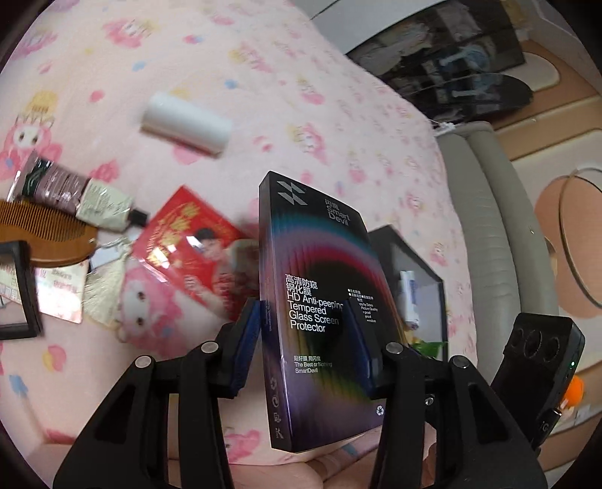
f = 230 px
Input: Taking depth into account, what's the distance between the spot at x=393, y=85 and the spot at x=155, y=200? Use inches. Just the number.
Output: 80.9
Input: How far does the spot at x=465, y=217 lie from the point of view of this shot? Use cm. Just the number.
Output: 87.2
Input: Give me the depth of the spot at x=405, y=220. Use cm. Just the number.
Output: 59.1
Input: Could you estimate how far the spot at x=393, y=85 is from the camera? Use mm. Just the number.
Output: 1482
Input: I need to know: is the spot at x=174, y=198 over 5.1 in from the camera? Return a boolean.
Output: true
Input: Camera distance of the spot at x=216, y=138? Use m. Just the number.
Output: 0.217
